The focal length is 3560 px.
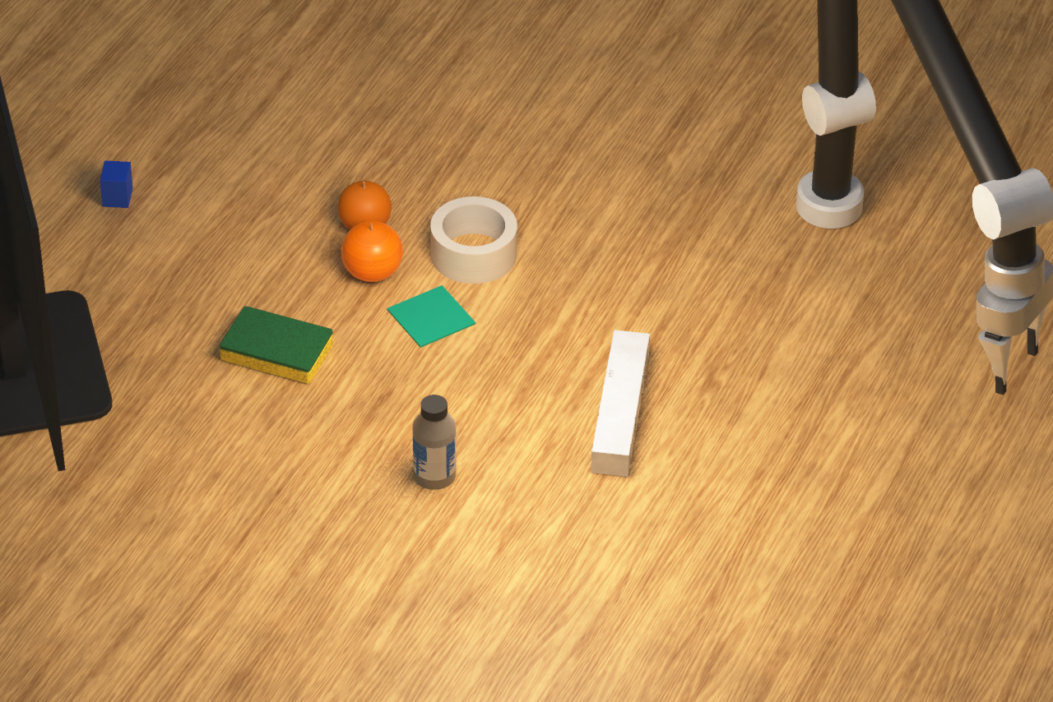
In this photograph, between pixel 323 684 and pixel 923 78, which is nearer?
pixel 323 684

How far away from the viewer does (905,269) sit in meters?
4.32

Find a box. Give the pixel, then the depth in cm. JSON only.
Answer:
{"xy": [620, 404], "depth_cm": 409.0}

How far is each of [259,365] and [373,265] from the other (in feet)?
0.63

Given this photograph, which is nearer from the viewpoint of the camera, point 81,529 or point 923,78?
point 81,529

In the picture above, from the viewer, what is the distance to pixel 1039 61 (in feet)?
15.12

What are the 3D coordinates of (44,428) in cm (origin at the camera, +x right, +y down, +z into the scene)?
(-55.6, 9.0, 409.8)

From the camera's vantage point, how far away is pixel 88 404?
4116mm

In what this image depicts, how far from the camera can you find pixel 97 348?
4.18 meters

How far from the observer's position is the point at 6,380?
414.4 centimetres

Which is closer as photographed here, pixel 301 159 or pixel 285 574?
pixel 285 574

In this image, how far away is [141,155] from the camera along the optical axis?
14.602 feet

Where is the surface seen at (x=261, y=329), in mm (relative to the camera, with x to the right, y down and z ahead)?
(-313, -26, 4189)

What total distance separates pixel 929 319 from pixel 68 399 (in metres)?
1.02

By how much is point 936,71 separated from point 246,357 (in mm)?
875

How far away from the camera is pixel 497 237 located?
4340mm

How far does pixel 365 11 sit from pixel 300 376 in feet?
2.30

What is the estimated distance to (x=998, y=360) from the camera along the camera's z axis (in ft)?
13.02
